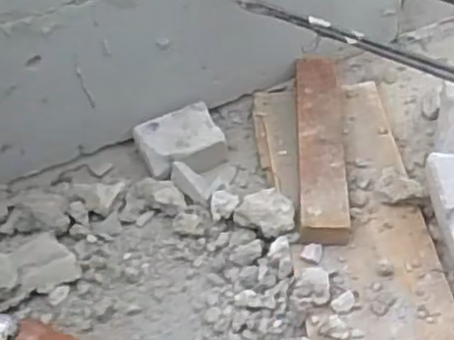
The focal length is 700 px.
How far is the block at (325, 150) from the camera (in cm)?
82.3
